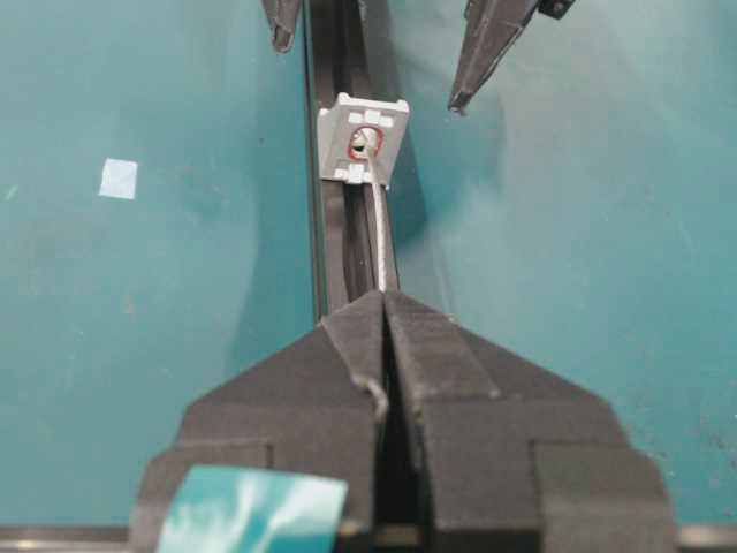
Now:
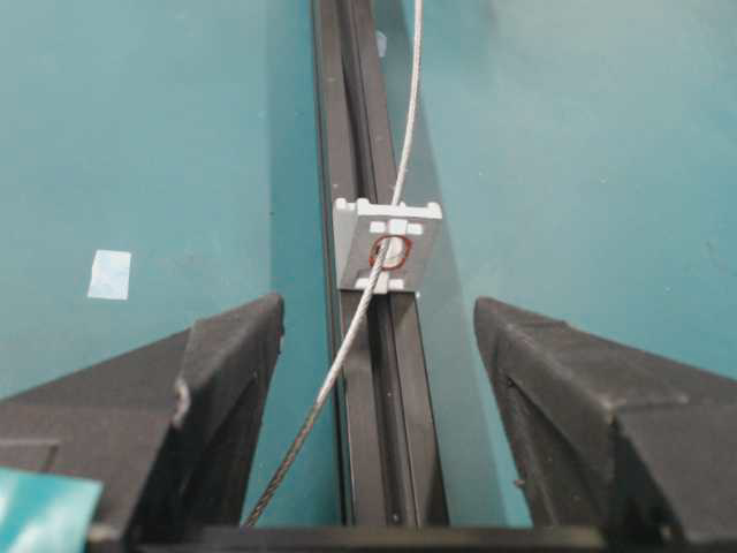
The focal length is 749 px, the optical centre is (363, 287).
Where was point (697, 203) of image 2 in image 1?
[638, 150]
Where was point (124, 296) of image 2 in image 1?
[132, 196]
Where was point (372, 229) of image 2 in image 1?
[351, 120]
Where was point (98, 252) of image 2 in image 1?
[107, 161]
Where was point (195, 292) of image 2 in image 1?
[193, 196]
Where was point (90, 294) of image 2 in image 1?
[101, 193]
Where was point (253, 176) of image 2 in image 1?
[245, 107]
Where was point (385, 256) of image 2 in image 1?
[360, 147]
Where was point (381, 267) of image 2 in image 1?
[357, 159]
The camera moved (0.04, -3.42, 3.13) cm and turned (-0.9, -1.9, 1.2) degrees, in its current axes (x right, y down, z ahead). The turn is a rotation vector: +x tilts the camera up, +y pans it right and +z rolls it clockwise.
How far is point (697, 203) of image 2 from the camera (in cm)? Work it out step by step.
Same point in image 1: (638, 150)
Lens distortion: small
Without the rotation = (638, 150) rotated by (0.9, 1.9, -1.2) degrees = (664, 130)
Shift in y = 130 - 203 = -73 px
Pixels from centre = 130 - 287 = -157 px
Depth = (focal length * move down - pixels from centre * move ahead) / shift = (749 * (-3.42) - (-157) * 3.13) / (-73) = (-2561.58 - (-491.41)) / (-73) = -2070.17 / (-73) = 28.4 cm
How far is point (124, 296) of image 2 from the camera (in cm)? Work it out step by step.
Same point in image 1: (132, 196)
Lens distortion: small
Without the rotation = (132, 196) rotated by (0.9, 1.9, -1.2) degrees = (157, 190)
Shift in y = 190 - 296 = -106 px
Pixels from centre = 190 - 287 = -97 px
Depth = (focal length * move down - pixels from centre * move ahead) / shift = (749 * (-3.42) - (-97) * 3.13) / (-106) = (-2561.58 - (-303.61)) / (-106) = -2257.97 / (-106) = 21.3 cm
